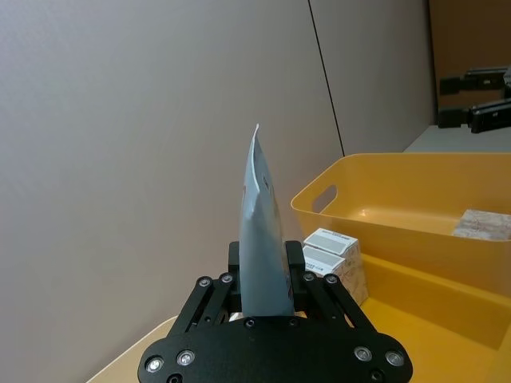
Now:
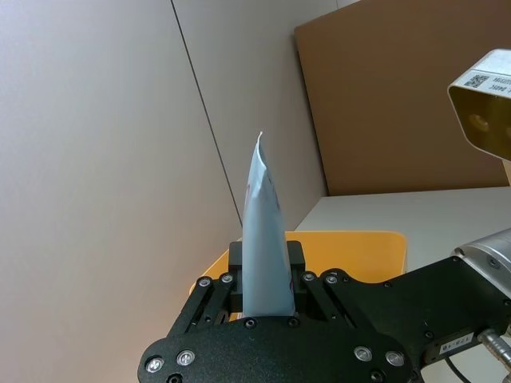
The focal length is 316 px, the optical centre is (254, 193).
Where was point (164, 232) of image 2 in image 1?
[268, 148]
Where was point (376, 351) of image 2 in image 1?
on the gripper
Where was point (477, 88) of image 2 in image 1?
out of view
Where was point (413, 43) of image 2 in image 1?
out of view
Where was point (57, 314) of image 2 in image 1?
[179, 210]
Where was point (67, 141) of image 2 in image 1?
[184, 49]
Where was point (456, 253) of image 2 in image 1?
out of view
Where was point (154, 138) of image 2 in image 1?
[261, 50]
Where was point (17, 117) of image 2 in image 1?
[144, 24]
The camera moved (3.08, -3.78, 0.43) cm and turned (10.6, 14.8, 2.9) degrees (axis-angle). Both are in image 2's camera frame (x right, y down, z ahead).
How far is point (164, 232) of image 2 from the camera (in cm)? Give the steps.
Same point in image 1: (268, 148)
Lens distortion: small
Corrected for the turn = (268, 148) rotated by (-10.6, -14.8, -2.9) degrees = (185, 208)
Shift in y = 208 − 232 = -24 px
Pixels from centre = 208 − 193 = 15 px
Depth = (focal length × move down − pixels from centre × move ahead) ÷ shift = (316 × (-3.78) − 15 × 0.43) ÷ (-24) = (-1194.48 − 6.45) ÷ (-24) = -1200.93 ÷ (-24) = 50.0 cm
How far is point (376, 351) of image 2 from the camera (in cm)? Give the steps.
Same point in image 1: it moves with the camera, so can't triangulate
Estimated depth ≈ 12.3 cm
